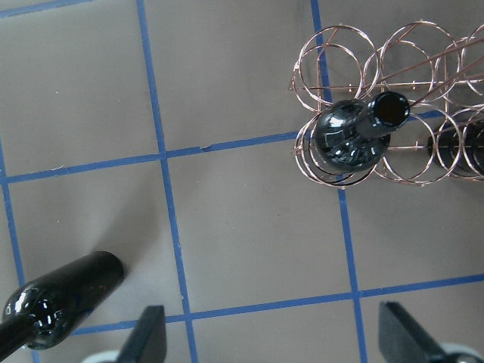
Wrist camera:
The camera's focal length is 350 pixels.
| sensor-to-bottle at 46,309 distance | 350 millimetres. |
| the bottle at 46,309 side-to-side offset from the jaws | Left: 211 millimetres. |
